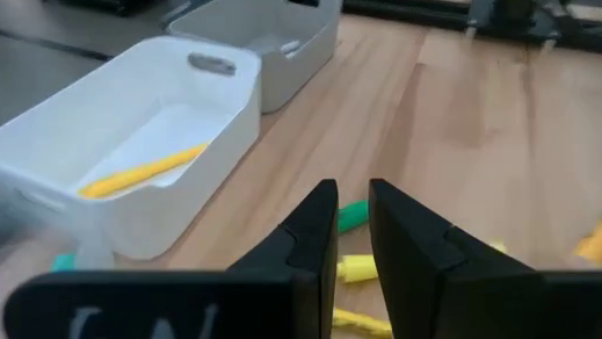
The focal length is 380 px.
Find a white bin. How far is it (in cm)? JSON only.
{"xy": [149, 107], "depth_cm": 39.6}
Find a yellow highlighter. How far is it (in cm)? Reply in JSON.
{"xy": [347, 319], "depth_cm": 24.3}
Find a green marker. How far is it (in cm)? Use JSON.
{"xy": [355, 213], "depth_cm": 29.8}
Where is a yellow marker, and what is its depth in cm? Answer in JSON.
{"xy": [125, 178], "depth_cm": 32.8}
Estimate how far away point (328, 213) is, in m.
0.082
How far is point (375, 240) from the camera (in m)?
0.095
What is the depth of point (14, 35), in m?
2.432
